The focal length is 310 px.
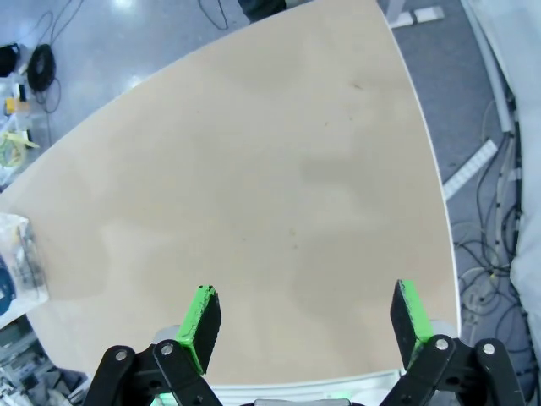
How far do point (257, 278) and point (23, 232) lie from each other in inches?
24.57

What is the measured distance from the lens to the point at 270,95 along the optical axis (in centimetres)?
41.3

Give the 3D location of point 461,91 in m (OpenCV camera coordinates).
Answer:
(0.843, -0.518, 1.086)

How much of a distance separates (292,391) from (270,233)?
0.30m

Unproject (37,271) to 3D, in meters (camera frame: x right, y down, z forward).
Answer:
(-0.589, 0.156, 0.595)

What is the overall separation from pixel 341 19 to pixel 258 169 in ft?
0.84

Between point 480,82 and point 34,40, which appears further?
point 34,40

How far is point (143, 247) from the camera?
1.644 feet

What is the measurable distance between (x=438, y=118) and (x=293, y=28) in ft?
3.36

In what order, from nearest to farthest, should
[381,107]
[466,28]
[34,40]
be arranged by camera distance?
[381,107]
[466,28]
[34,40]

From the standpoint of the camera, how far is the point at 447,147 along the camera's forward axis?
1.15 m

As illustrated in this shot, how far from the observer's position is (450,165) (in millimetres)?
1157

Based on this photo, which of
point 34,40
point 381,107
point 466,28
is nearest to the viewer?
point 381,107

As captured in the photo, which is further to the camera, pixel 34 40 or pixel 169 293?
pixel 34 40

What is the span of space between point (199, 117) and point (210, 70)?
7.5 cm

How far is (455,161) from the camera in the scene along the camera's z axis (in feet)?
3.77

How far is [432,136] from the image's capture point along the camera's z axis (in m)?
1.16

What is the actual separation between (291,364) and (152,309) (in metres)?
0.27

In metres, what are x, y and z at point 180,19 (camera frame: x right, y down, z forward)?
(-0.475, -0.996, 1.330)

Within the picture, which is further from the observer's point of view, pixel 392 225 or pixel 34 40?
pixel 34 40

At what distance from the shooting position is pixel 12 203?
587 millimetres

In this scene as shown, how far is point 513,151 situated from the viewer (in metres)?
1.05

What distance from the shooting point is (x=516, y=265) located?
1.06 meters
